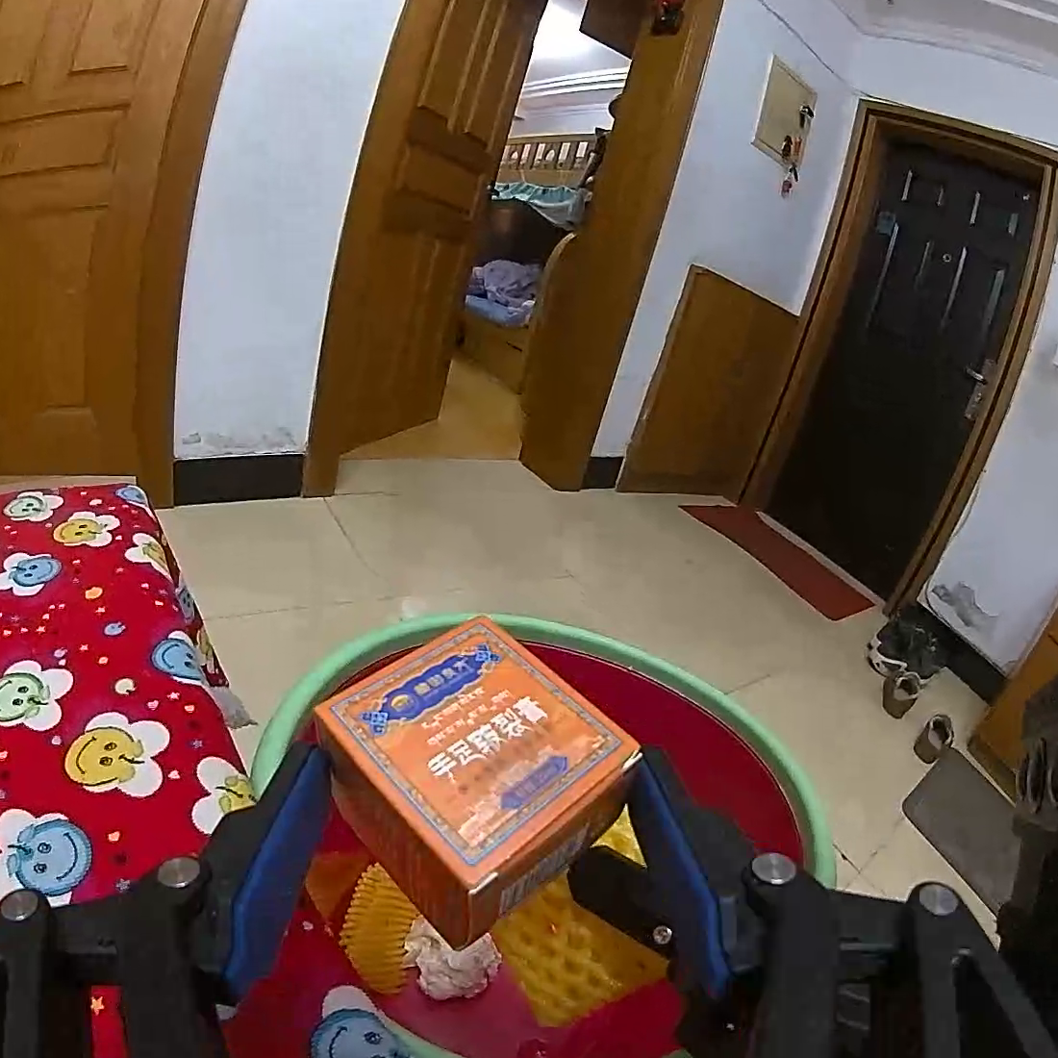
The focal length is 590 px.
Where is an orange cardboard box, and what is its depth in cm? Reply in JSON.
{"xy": [473, 770], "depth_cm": 10.0}
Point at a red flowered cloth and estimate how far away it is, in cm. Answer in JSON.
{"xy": [30, 631], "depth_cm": 19.5}
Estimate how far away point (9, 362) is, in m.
1.10
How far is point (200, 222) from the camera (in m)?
0.99
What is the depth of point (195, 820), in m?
0.15
